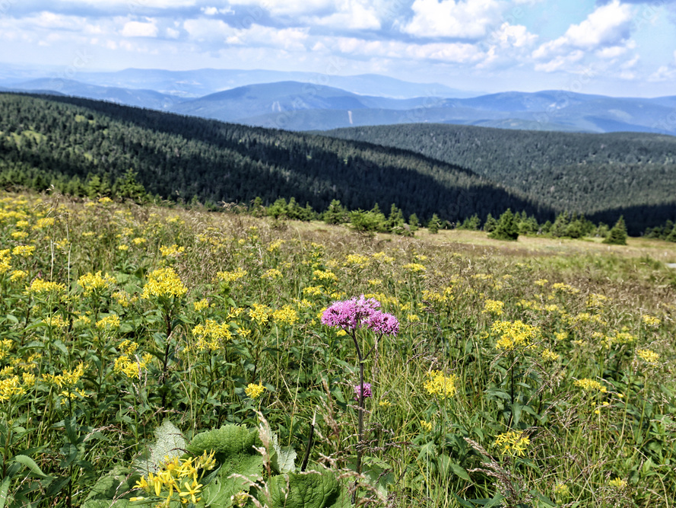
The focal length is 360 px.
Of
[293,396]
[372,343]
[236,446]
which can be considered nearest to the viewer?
[236,446]

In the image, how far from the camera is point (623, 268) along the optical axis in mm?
20161

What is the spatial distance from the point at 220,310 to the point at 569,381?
3.54m

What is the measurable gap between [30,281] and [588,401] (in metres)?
5.20

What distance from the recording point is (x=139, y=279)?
4.16 m

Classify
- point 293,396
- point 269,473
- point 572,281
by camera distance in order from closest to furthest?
point 269,473 < point 293,396 < point 572,281

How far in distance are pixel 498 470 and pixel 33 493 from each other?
2.36 metres

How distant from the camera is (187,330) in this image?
371cm

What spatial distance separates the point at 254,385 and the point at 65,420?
3.30 ft

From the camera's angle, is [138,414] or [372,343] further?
[372,343]

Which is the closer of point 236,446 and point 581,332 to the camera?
point 236,446

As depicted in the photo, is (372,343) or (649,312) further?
(649,312)

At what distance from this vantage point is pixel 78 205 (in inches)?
331

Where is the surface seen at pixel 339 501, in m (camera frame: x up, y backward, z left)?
(-0.86, -1.27, -0.01)

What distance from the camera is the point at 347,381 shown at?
103 inches

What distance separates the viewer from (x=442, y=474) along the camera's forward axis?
224 centimetres

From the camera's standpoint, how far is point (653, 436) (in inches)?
113

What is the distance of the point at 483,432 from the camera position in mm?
2613

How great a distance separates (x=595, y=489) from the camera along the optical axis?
2.38 meters

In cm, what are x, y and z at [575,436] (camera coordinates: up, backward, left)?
(-142, -279, -185)

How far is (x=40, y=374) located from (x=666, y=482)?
4.53 m

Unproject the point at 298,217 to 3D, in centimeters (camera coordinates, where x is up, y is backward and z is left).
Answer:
(359, -3603, 389)

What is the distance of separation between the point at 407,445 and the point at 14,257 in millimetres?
4790
